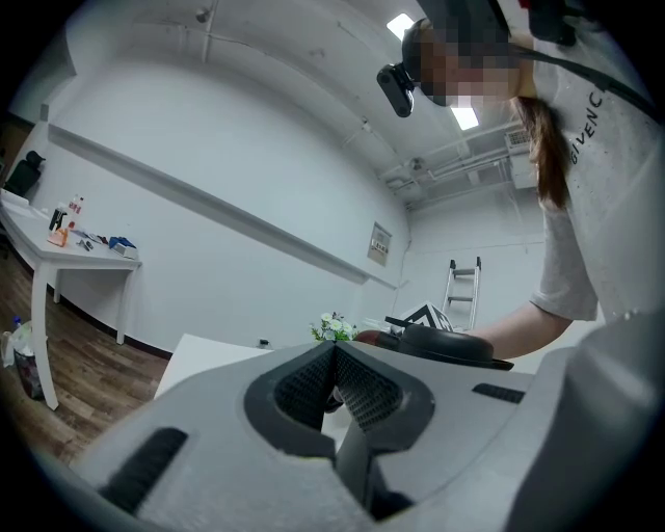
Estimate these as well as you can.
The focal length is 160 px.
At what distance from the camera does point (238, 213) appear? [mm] 1268 millimeters
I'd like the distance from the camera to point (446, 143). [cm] 146.8 centimeters
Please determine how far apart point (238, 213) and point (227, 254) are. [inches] 15.0 inches
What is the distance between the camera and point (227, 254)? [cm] 122.4 centimeters
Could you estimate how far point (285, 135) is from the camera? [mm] 1417 millimeters
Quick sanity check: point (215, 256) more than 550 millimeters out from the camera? Yes
